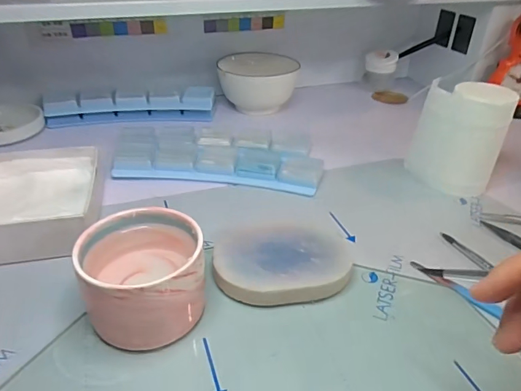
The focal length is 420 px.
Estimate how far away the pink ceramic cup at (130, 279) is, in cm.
29.1
